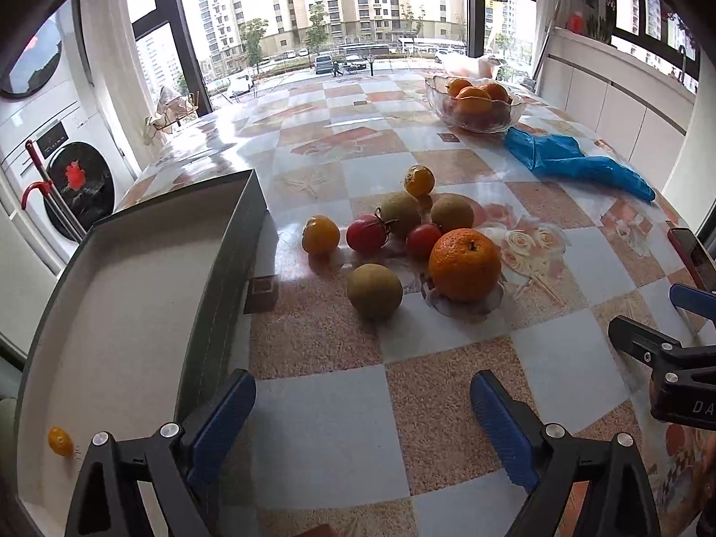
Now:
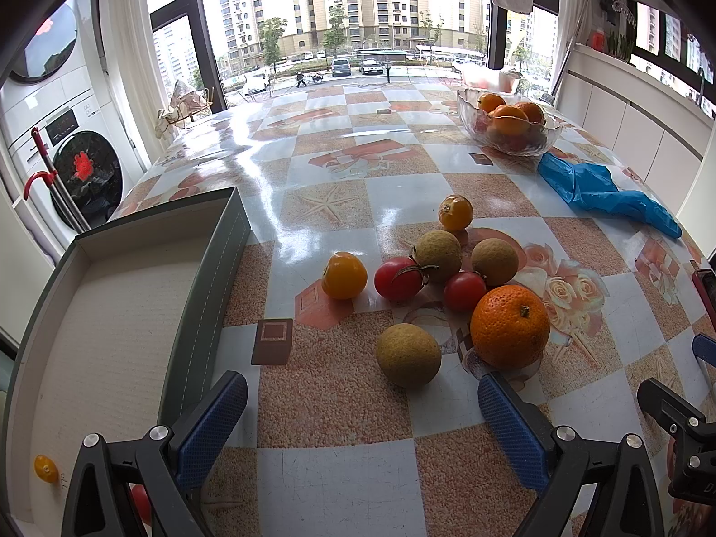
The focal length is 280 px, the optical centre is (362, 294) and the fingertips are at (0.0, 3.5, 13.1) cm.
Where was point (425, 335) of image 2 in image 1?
[386, 270]
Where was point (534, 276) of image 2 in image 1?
[494, 230]
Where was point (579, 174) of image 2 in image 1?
[540, 143]
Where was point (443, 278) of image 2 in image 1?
[405, 231]
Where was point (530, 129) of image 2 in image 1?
[493, 107]
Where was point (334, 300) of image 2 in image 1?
[313, 256]
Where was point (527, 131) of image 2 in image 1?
[490, 109]
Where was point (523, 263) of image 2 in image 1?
[482, 219]
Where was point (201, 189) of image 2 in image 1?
[198, 181]
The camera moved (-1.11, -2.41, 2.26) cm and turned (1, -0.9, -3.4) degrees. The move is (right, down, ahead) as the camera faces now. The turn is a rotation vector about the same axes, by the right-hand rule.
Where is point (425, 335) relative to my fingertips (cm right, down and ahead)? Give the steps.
Match in image 1: (386, 270)
Lens distortion: small
Without the rotation = (386, 270) rotated by (-1, 0.9, 3.4) degrees = (392, 276)
Disparity in y = 276 - 335 = -59 px
Pixels from centre = 276 - 294 = -18 px
Depth = (focal length * move down - pixels from centre * move ahead) / disparity = (280 * (-2.41) - (-18) * 2.26) / (-59) = (-674.8 - (-40.68)) / (-59) = -634.12 / (-59) = 10.7 cm
Right of the camera = (x - centre x) * depth / focal length = (425 - 362) * 10.7 / 280 = 2.4 cm
Down from the camera = (y - centre y) * depth / focal length = (335 - 294) * 10.7 / 280 = 1.6 cm
From the fingertips = (right, down, depth) - fingertips = (2.4, 1.6, 10.7) - (0.0, 3.5, 13.1) = (2.4, -1.9, -2.4) cm
Between the fingers? no
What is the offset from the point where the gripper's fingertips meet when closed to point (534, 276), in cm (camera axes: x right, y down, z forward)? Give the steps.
Match in image 1: (494, 230)
Lens distortion: too large to triangulate
Depth by eye ~ 14.6 cm
Right of the camera ~ 10.4 cm
Down from the camera ~ -1.1 cm
From the fingertips = (right, down, depth) - fingertips = (10.4, -1.1, 14.6) - (0.0, 3.5, 13.1) = (10.4, -4.6, 1.5) cm
Between the fingers? no
